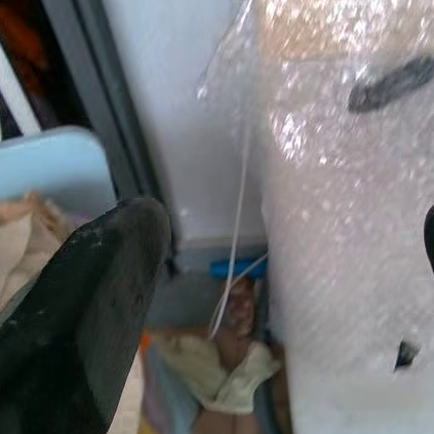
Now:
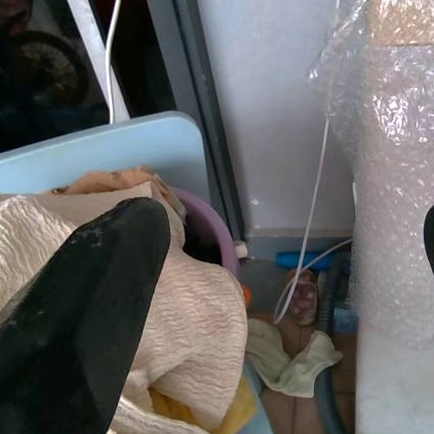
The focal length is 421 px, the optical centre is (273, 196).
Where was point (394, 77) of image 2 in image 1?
[288, 93]
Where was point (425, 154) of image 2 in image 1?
[327, 176]
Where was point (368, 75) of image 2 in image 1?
[262, 91]
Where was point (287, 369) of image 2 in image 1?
[225, 385]
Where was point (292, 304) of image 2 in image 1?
[228, 316]
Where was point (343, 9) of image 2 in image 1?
[228, 18]
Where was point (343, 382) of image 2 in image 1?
[282, 392]
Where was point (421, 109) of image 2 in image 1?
[319, 128]
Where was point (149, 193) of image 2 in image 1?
[28, 229]
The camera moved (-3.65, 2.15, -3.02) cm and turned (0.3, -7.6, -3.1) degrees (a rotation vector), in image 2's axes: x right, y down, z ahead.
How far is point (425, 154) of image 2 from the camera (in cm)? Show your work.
Same point in image 1: (327, 176)
Lens distortion: small
With the camera's turn undone = (327, 176) rotated by (-0.3, 7.6, 3.1) degrees = (386, 182)
Parallax in x = 386 - 425 = -39 px
Pixels from centre = 386 - 273 = 113 px
Depth = (focal length * move right - pixels from centre * move ahead) / parallax = (421 * (-3.65) - 113 * (-3.02)) / (-39) = (-1536.65 - (-341.26)) / (-39) = -1195.39 / (-39) = 30.7 cm
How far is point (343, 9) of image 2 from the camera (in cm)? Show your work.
Same point in image 1: (228, 18)
Lens distortion: small
With the camera's turn undone = (228, 18) rotated by (-0.3, 7.6, 3.1) degrees = (294, 21)
Parallax in x = 294 - 343 = -49 px
Pixels from centre = 294 - 273 = 21 px
Depth = (focal length * move right - pixels from centre * move ahead) / parallax = (421 * (-3.65) - 21 * (-3.02)) / (-49) = (-1536.65 - (-63.42)) / (-49) = -1473.23 / (-49) = 30.1 cm
